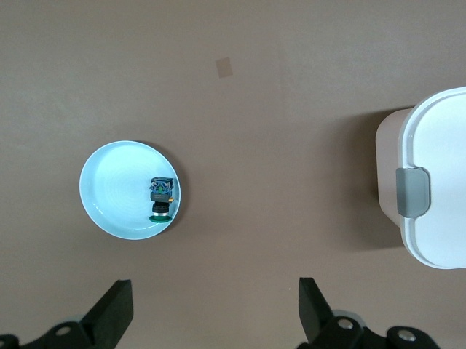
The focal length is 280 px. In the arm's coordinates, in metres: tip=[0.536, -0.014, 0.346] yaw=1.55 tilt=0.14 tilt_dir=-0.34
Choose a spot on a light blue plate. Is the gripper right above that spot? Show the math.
Light blue plate: pixel (117, 174)
Where the gripper would land: (237, 169)
Gap right in the image ≈ -0.223 m
Gap up in the image ≈ -0.006 m
Image right, in the arm's axes = (cos(yaw), sin(yaw)) = (cos(1.55), sin(1.55)) = (0.021, 1.000)
Image up, in the arm's axes = (-sin(yaw), cos(yaw)) = (-1.000, 0.021)
Move = gap right * image right + gap up * image up = -0.223 * (0.021, 1.000) + (-0.006) * (-1.000, 0.021) = (0.001, -0.223) m
Target = tip + move = (0.536, -0.014) + (0.001, -0.223) = (0.537, -0.237) m
Distance to move = sqrt(0.001^2 + (-0.223)^2) = 0.223 m
Lined up (within 0.02 m)? 0.223 >= 0.02, so no
